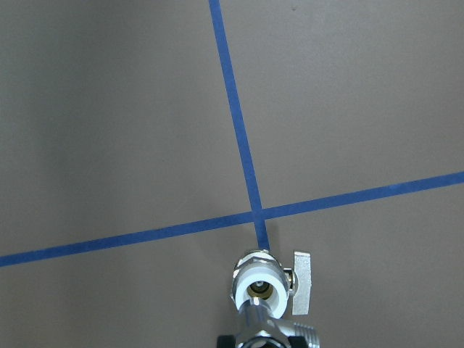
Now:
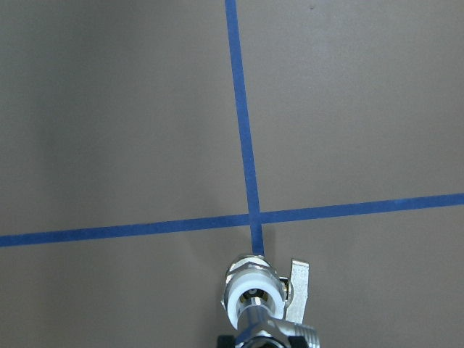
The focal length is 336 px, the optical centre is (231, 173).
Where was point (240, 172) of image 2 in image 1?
[240, 172]
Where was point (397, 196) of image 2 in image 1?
[392, 181]
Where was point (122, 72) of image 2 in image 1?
[120, 89]
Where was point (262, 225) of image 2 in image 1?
[265, 220]
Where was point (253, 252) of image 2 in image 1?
[259, 247]
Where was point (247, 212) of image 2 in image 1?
[250, 209]
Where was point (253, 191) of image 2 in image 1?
[254, 190]
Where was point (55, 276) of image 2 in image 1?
[77, 285]
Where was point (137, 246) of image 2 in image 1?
[150, 250]
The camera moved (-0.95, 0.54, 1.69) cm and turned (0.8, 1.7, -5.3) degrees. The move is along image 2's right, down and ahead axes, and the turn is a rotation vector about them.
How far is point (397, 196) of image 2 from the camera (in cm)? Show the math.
In image 1: (392, 181)
Lens distortion: small
Without the rotation = (392, 181) rotated by (-0.8, -1.7, 5.3) degrees = (378, 200)
Shift in x = 378 − 397 = -19 px
Pixels from centre = 378 − 231 = 147 px
Depth = (focal length × move right − pixels from centre × move ahead) / shift = (336 × (-0.95) − 147 × 1.69) / (-19) = (-319.2 − 248.43) / (-19) = -567.63 / (-19) = 29.9 cm
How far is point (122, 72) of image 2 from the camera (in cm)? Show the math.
In image 1: (120, 89)
Lens distortion: small
Without the rotation = (120, 89) rotated by (-0.8, -1.7, 5.3) degrees = (117, 83)
Shift in y = 83 − 72 = 11 px
Pixels from centre = 83 − 173 = -90 px
Depth = (focal length × move down − pixels from centre × move ahead) / shift = (336 × 0.54 − (-90) × 1.69) / 11 = (181.44 − (-152.1)) / 11 = 333.54 / 11 = 30.3 cm
